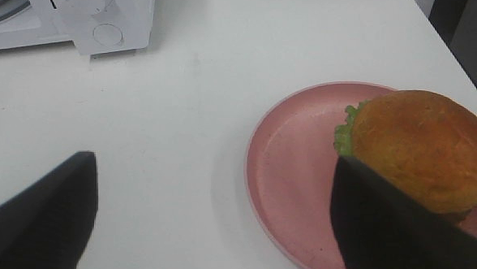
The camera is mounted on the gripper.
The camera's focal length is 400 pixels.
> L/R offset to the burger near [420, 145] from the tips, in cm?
Around 13.7 cm right.
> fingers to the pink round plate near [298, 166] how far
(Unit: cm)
28.3 cm, roughly.
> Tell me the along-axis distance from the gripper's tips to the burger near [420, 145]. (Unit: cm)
13.4 cm along the approach axis.
